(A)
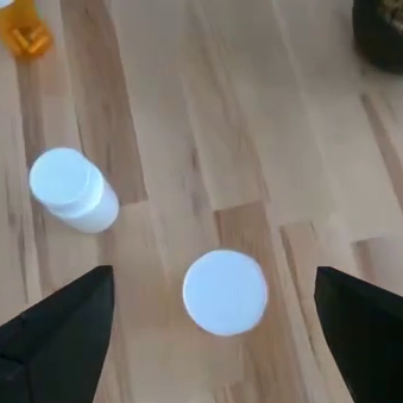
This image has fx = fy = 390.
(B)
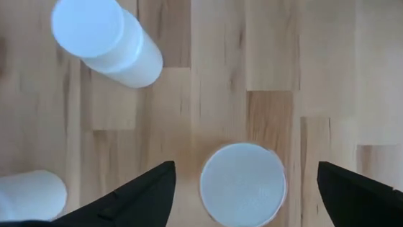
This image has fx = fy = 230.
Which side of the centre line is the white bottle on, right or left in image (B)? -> left
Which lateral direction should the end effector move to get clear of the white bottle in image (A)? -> right
